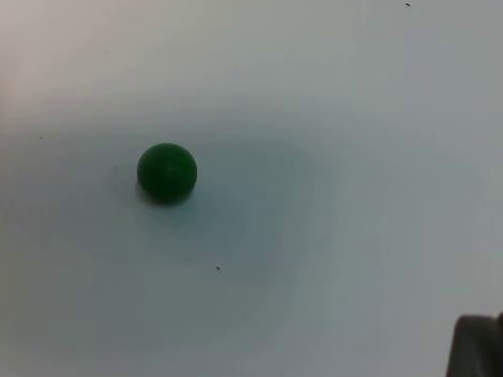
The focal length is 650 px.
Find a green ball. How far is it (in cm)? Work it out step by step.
Location: (166, 170)
Opposite edges: (166, 143), (166, 203)
Apparent span = 203 - 143 = 60 px
True span: about 4.4 cm
Distance = focal length * true span / apparent span = 650 * 4.4 / 60 = 47.7 cm
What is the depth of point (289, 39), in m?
0.631
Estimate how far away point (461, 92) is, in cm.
57.9
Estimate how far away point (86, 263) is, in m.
0.450
